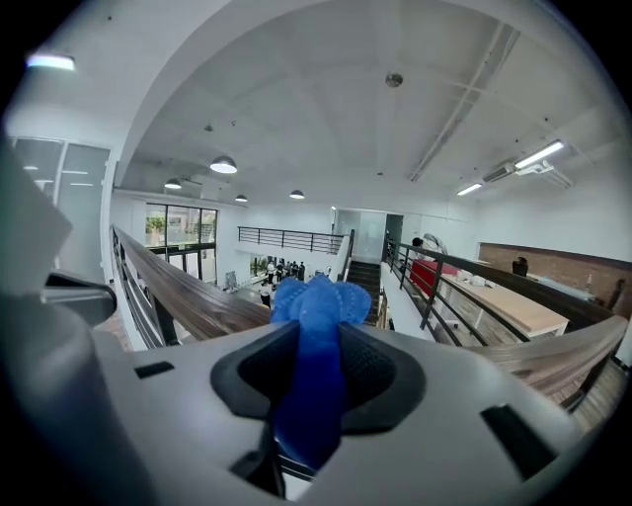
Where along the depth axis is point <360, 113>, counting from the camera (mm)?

2385mm

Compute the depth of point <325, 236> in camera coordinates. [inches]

259.2in

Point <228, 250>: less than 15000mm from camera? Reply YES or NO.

YES

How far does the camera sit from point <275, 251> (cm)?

732.9cm

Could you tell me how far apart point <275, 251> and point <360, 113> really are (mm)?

6510mm

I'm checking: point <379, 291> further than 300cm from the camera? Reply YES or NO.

YES

